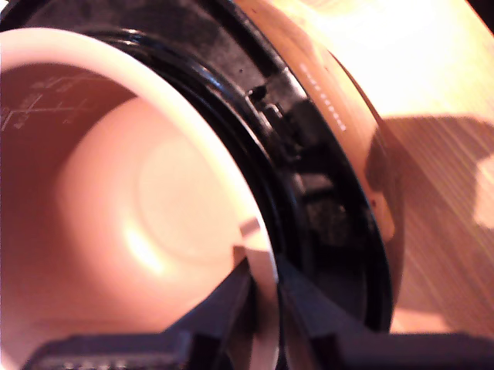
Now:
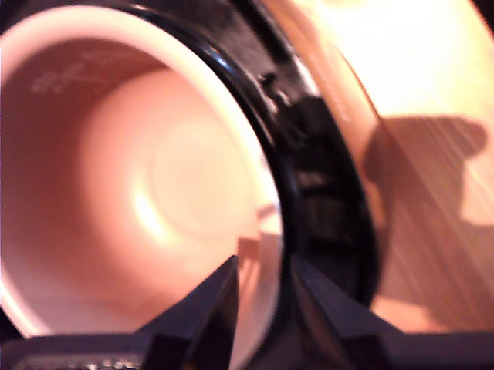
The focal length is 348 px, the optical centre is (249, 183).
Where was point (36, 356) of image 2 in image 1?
on the gripper
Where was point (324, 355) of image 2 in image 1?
on the gripper
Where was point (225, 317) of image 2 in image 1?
on the gripper
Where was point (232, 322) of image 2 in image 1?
on the gripper
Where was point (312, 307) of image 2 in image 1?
on the gripper
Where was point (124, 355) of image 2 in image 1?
on the gripper
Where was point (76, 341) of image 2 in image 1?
on the gripper
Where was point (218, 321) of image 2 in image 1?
on the gripper
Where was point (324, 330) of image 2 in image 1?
on the gripper
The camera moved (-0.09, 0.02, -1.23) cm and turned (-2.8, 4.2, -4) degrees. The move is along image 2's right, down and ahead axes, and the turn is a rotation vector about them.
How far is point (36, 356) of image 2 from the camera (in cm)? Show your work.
Same point in image 1: it moves with the camera, so can't triangulate
Depth ~ 5.6 cm
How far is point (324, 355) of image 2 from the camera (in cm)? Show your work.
Same point in image 1: it moves with the camera, so can't triangulate
Depth ~ 9.1 cm
